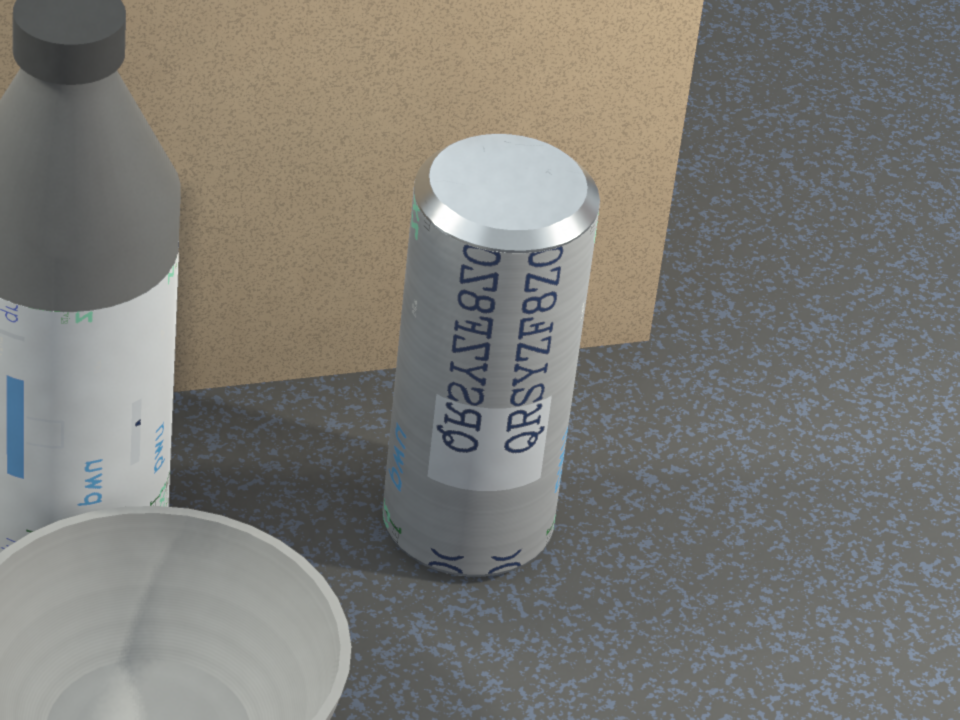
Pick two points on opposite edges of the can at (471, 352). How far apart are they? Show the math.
Actual span ≈ 5.2 cm
Edge pixels: (399, 342), (575, 368)
Span in pixels = √((575 - 399)² + (368 - 342)²) = 178 px
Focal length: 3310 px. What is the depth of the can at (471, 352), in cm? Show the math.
Distance from the camera = focal length × actual span / span in pixels = 3310 × 5.2 / 178 = 96.7 cm
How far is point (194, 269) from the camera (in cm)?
102.8
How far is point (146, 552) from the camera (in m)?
0.960
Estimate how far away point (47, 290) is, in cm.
90.0
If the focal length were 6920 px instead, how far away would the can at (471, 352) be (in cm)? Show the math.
Distance from the camera = focal length × actual span / span in pixels = 6920 × 5.2 / 178 = 202.2 cm
